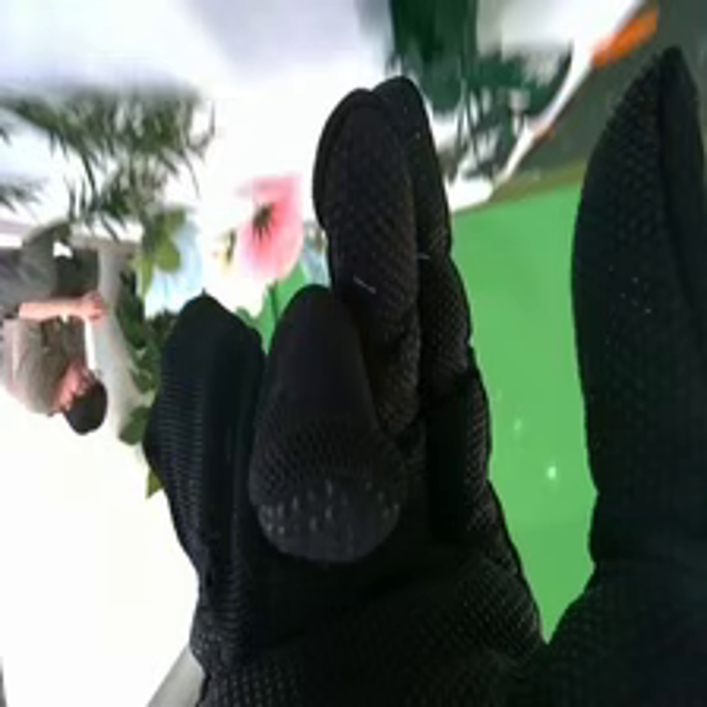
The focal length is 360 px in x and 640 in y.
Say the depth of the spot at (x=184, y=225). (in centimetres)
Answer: 23.5 cm
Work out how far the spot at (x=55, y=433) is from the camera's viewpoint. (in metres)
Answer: 2.525 m
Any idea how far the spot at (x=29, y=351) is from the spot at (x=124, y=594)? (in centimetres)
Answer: 136.5 cm
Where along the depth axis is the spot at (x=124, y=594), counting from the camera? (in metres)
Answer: 2.693 m
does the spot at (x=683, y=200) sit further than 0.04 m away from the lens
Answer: yes
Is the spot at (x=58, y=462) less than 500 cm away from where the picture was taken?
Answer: yes
